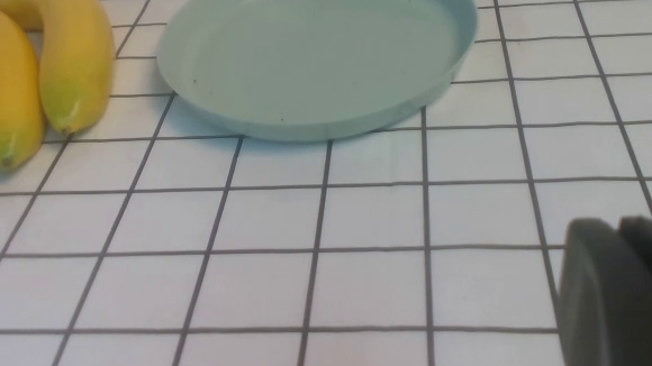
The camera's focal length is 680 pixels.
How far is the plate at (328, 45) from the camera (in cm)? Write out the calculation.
Physical size ≈ 18.5 cm
Edge pixels: (158, 67), (476, 27)
Apparent size = √((476 − 158)² + (67 − 27)²) = 321 px
Depth = focal length × physical size / apparent size = 680 × 18.5 / 321 = 39.2 cm
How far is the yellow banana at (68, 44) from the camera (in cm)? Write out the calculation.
Physical size ≈ 4.5 cm
Edge pixels: (41, 56), (110, 26)
Apparent size = √((110 − 41)² + (56 − 26)²) = 75 px
Depth = focal length × physical size / apparent size = 680 × 4.5 / 75 = 40.8 cm
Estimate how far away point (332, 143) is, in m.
0.353
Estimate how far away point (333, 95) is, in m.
0.378
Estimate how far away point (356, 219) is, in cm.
31.1
